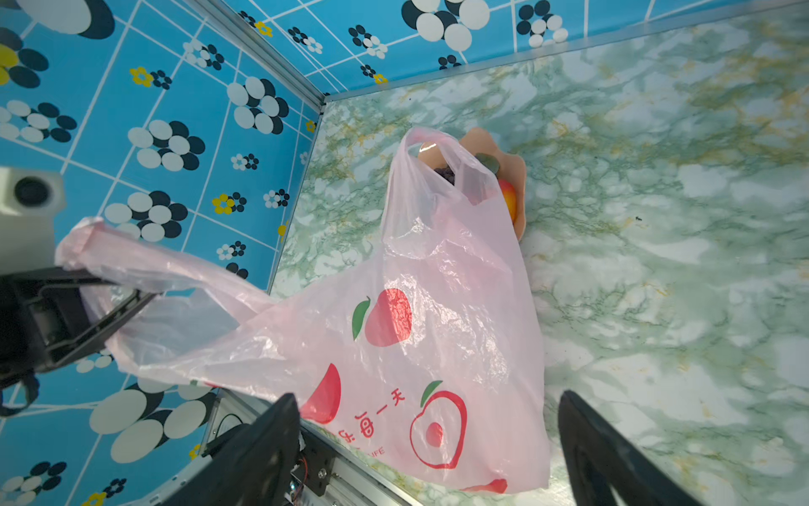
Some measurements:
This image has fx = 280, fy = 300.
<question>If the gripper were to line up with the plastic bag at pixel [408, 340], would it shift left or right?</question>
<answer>Left.</answer>
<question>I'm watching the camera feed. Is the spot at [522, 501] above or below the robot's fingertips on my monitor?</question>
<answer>Below.</answer>
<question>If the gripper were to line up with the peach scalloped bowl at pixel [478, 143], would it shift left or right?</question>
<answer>Right.</answer>
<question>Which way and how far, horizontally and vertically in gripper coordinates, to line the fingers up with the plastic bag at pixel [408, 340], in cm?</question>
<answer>Left 1.2 cm, down 7.9 cm.</answer>
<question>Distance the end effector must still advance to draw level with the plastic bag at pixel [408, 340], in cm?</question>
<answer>~11.0 cm.</answer>
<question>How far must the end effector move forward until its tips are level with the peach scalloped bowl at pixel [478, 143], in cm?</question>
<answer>~41.1 cm.</answer>
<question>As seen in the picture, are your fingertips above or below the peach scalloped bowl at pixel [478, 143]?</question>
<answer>Below.</answer>
